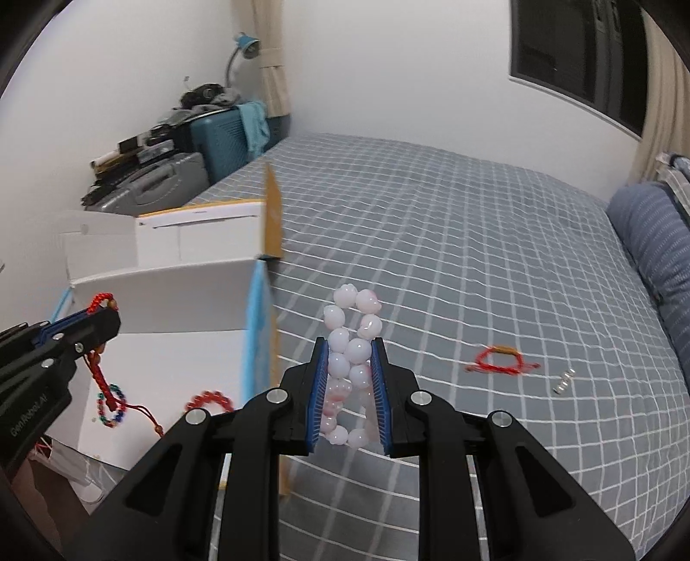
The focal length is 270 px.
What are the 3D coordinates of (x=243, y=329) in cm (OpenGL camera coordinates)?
(-15.0, -6.6, -34.2)

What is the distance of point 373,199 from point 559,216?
24.91 inches

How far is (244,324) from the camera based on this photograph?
0.336m

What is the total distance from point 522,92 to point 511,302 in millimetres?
896

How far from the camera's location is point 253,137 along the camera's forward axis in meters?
0.903

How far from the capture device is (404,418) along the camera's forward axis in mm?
68

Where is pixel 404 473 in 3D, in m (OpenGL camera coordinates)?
(0.052, -0.191, -0.211)

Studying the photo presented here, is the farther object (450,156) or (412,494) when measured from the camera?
(450,156)

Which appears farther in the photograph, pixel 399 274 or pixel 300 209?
pixel 300 209

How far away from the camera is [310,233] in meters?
0.553

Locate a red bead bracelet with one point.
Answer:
[211, 399]

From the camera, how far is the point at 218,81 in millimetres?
869

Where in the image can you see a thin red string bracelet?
(500, 358)

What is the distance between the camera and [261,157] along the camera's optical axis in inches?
37.27

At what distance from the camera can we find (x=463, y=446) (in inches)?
2.07

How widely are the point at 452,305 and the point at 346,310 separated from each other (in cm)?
30.9

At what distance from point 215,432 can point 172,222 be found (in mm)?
530

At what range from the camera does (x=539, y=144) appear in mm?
765

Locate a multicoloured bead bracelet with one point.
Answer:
[122,397]

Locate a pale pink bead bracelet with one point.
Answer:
(352, 350)

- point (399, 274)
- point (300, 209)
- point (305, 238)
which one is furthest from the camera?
point (300, 209)
